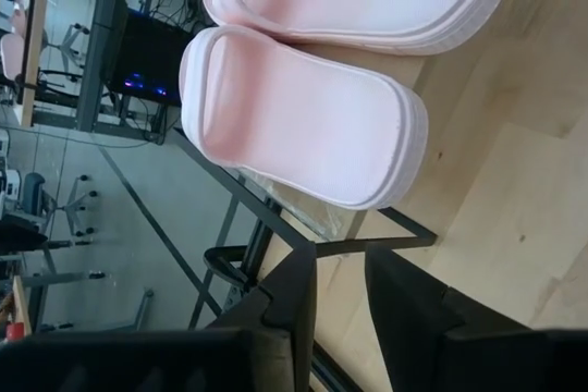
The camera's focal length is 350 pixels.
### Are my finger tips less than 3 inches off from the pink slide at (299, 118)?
nope

